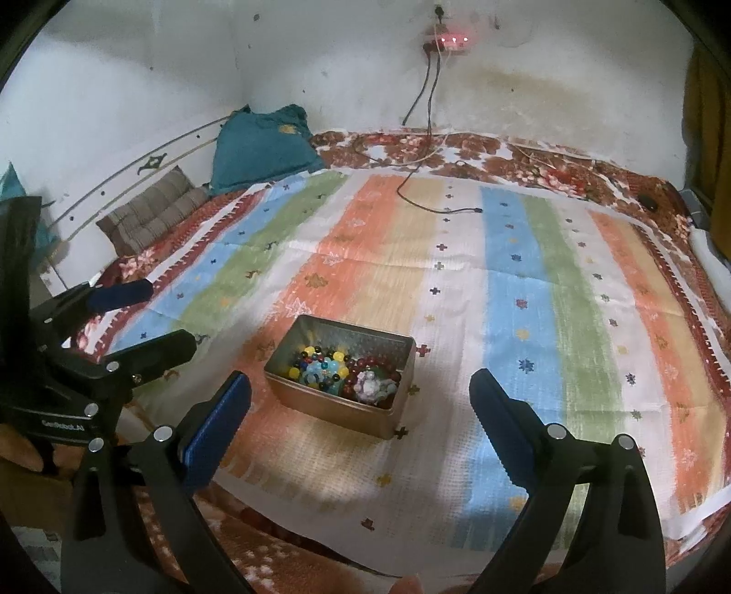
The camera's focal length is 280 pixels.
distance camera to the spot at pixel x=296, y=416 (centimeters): 29
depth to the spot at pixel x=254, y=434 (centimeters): 27
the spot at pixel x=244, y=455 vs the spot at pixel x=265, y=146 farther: spot at pixel x=265, y=146
